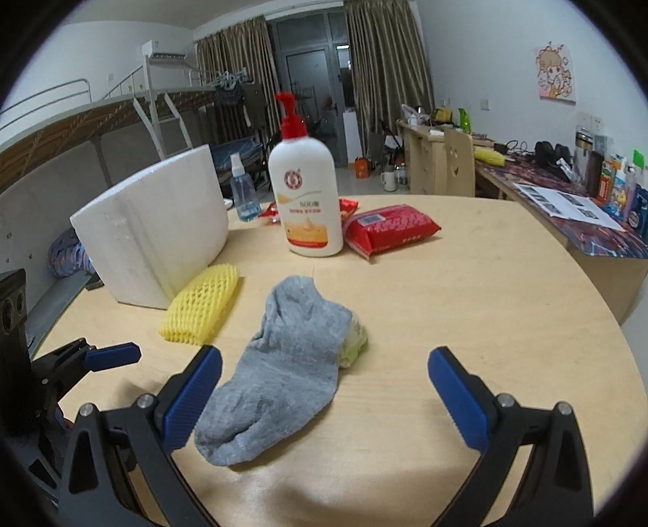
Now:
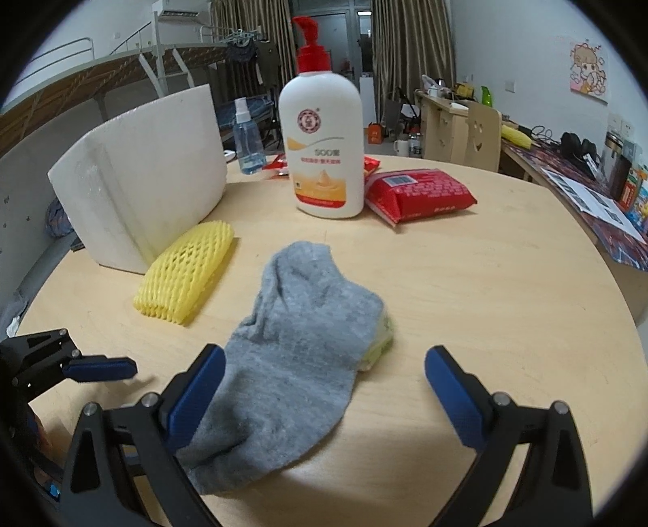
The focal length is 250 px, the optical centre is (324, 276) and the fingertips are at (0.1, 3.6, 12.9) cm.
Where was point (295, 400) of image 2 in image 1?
[296, 387]
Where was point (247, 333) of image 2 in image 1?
[257, 345]
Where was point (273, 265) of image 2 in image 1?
[273, 294]
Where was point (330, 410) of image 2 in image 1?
[322, 394]
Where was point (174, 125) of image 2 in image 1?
[184, 183]
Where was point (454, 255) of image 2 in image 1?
[420, 276]
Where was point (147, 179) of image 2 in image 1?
[166, 229]
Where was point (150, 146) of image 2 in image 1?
[166, 201]
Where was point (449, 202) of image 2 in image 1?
[415, 232]
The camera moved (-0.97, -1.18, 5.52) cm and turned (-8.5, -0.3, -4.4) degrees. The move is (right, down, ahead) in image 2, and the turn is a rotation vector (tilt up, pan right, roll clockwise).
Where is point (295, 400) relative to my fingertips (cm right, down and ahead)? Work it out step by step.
Same point in image 1: (296, 387)
Lens distortion: small
Without the rotation = (296, 387) rotated by (8.5, 0.3, 4.4) degrees = (292, 343)
Disparity in y = 343 - 400 = -57 px
Pixels from centre = 343 - 276 = 67 px
Depth = (focal length × move down - pixels from centre × move ahead) / disparity = (250 × (-1.18) - 67 × 5.52) / (-57) = (-295 - 369.84) / (-57) = -664.84 / (-57) = 11.7 cm
Right of the camera ≈ -1.5 cm
Down from the camera ≈ 6.4 cm
Offset = (right, down, depth) - fingertips = (-1.5, 6.4, 11.7) - (0.1, 3.6, 12.9) = (-1.6, 2.8, -1.2) cm
Is that point where the fingertips would close? no
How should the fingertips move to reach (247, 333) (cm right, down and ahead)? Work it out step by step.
Same point in image 1: (257, 345)
Lens distortion: small
Without the rotation = (257, 345) rotated by (8.5, 0.3, 4.4) degrees = (257, 301)
Disparity in y = 301 - 333 = -32 px
Pixels from centre = 301 - 276 = 25 px
Depth = (focal length × move down - pixels from centre × move ahead) / disparity = (250 × (-1.18) - 25 × 5.52) / (-32) = (-295 - 138) / (-32) = -433 / (-32) = 13.5 cm
Right of the camera ≈ -4.4 cm
Down from the camera ≈ 3.3 cm
Offset = (right, down, depth) - fingertips = (-4.4, 3.3, 13.5) - (0.1, 3.6, 12.9) = (-4.5, -0.3, 0.6) cm
Is that point where the fingertips would close? maybe
